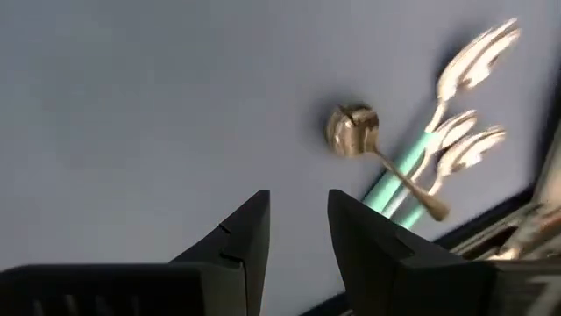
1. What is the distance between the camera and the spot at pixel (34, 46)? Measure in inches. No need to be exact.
The spot at pixel (34, 46) sits about 5 in away.
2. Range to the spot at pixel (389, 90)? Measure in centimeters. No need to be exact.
Approximately 21 cm.
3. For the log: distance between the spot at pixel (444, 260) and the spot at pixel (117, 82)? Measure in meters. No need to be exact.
They're about 0.15 m apart.
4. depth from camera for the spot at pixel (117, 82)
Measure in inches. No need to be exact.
Around 6 in.
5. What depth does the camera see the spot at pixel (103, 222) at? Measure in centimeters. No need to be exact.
I'd estimate 17 cm.
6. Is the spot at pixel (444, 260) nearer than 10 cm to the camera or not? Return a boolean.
True
